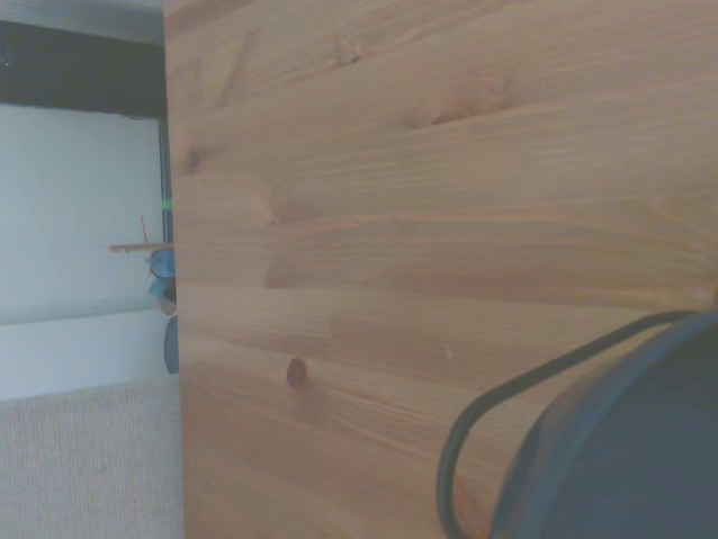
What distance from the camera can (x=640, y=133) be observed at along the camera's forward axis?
28.0cm

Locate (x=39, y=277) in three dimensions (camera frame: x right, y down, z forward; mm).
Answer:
(-933, 23, 2040)

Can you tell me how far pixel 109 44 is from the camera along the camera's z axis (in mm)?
1835

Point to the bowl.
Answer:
(634, 454)

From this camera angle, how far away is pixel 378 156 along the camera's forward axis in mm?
402

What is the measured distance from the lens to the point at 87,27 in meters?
1.93

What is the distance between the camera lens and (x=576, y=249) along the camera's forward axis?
305 mm

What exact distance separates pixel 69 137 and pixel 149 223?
34.6 cm

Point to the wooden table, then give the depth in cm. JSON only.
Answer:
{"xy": [427, 200], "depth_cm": 37.3}

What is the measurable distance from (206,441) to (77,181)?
5.554 ft

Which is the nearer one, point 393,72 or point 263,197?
point 393,72

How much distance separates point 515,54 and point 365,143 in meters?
0.11

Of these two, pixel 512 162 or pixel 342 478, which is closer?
pixel 512 162

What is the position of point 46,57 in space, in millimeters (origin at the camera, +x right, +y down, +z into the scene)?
(-785, -534, 1758)

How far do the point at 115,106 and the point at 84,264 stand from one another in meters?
0.51

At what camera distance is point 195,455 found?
60.8cm

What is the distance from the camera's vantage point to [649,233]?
279 millimetres

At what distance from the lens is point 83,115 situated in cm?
207.1

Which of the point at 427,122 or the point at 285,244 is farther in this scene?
the point at 285,244
